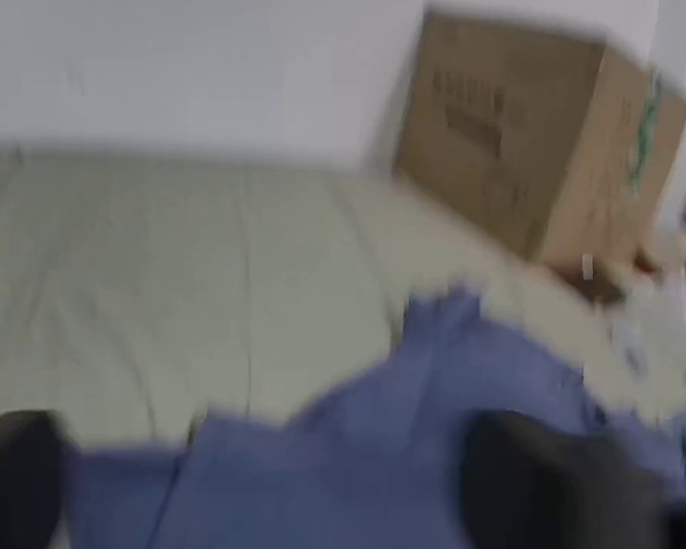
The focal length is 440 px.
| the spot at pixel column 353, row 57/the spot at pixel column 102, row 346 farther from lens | spot at pixel column 353, row 57 |
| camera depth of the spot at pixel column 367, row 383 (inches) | 19.0 |
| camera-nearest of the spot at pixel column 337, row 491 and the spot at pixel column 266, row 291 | spot at pixel column 337, row 491 |
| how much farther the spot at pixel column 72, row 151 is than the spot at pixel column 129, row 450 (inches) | 21.0 |
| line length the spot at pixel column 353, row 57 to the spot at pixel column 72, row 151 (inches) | 30.8 |
